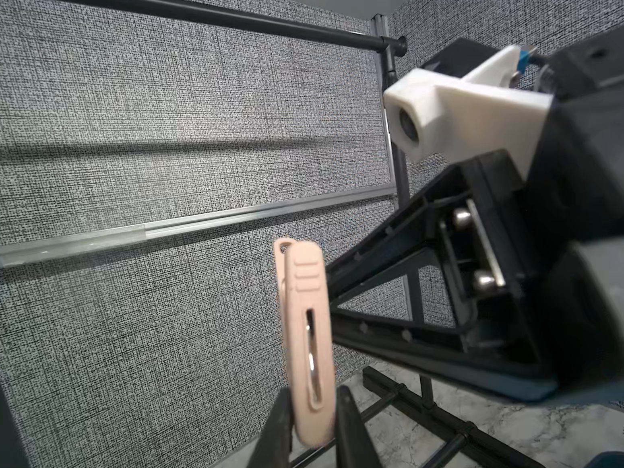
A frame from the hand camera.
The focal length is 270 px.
1. Along the tool's pointing axis, how far past the tip is the black rack @ column 8, row 458, in mm? Leave out the unit.
68
2. The black rack @ column 8, row 458: left or right of the hand?
left
